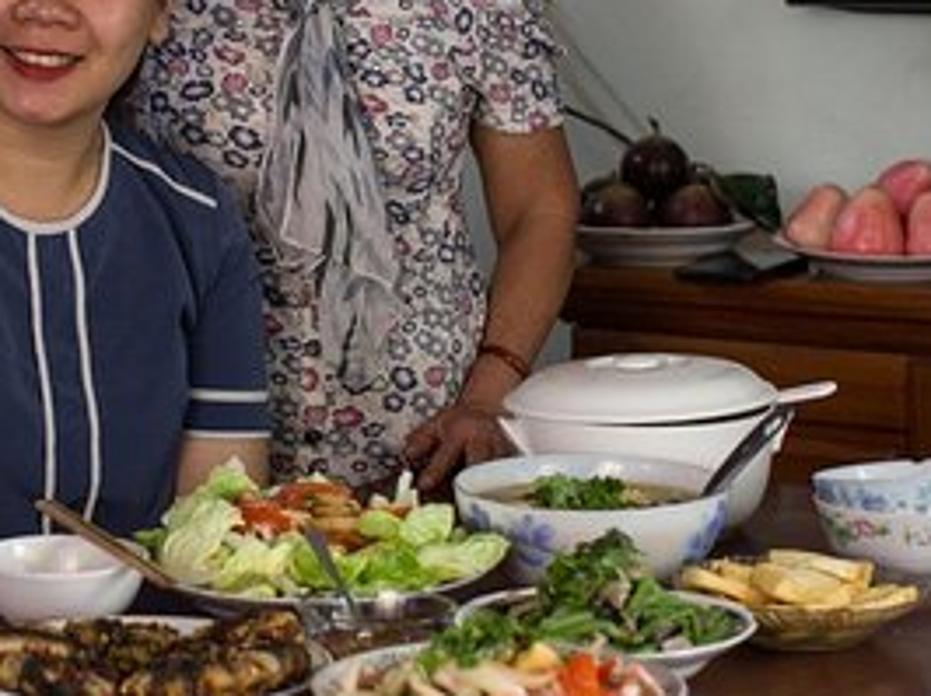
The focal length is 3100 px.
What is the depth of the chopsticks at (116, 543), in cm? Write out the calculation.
Edge pixels: (36, 501), (176, 582)
Physical size ~ 10.6 cm
Size in the image = sqrt((176 - 36)**2 + (582 - 501)**2) = 162 px
Depth = focal length * physical size / size in the image = 3100 * 10.6 / 162 = 202.8 cm
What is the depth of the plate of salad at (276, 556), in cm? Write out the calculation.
Edge pixels: (141, 534), (500, 565)
Physical size ~ 24.0 cm
Size in the image = sqrt((500 - 141)**2 + (565 - 534)**2) = 360 px
Depth = focal length * physical size / size in the image = 3100 * 24.0 / 360 = 206.7 cm
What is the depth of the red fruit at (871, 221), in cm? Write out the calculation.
Edge pixels: (830, 235), (905, 235)
Physical size ~ 8.5 cm
Size in the image = 905 - 830 = 75 px
Depth = focal length * physical size / size in the image = 3100 * 8.5 / 75 = 351.3 cm
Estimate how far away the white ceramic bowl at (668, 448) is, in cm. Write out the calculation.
Edge pixels: (505, 429), (794, 416)
Physical size ~ 21.4 cm
Size in the image = sqrt((794 - 505)**2 + (429 - 416)**2) = 289 px
Depth = focal length * physical size / size in the image = 3100 * 21.4 / 289 = 229.6 cm
